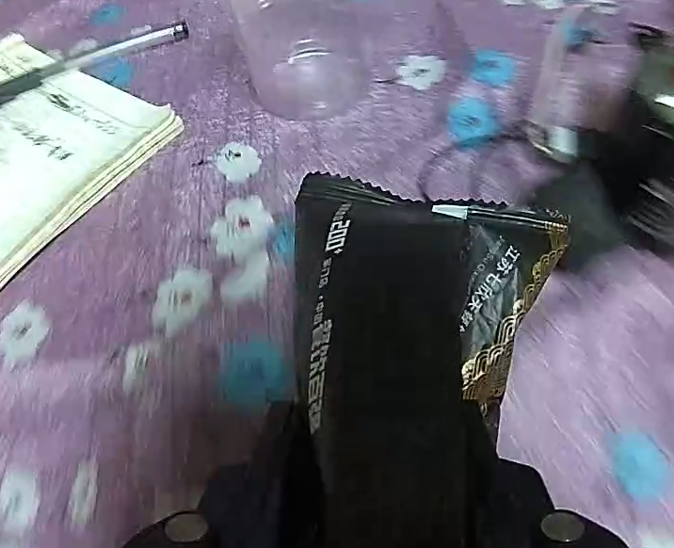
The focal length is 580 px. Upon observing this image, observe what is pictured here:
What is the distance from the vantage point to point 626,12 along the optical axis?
274 millimetres

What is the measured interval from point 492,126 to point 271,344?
117mm

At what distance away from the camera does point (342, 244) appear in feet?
0.413

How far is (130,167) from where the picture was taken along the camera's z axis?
0.224 meters

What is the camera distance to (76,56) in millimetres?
273

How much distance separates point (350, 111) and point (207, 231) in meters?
0.080

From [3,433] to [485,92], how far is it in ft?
0.714

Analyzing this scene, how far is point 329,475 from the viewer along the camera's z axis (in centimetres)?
9.2

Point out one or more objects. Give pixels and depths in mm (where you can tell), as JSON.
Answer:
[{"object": "pen", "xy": [19, 87], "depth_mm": 263}, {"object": "clear cup", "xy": [306, 46]}, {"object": "black snack pouch", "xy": [391, 329], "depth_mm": 108}]

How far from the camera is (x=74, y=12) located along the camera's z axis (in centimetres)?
31.6

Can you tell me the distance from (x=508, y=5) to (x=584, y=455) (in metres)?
0.235

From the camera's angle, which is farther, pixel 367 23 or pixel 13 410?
pixel 367 23

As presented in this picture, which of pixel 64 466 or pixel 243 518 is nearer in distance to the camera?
pixel 243 518

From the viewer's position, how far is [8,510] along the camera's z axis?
147mm

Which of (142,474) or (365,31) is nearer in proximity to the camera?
(142,474)

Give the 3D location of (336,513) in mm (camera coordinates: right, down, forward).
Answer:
(0, 37, 85)

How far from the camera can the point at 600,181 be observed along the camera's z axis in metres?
0.172

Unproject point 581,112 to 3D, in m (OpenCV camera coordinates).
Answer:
(0.096, -0.064, 0.209)
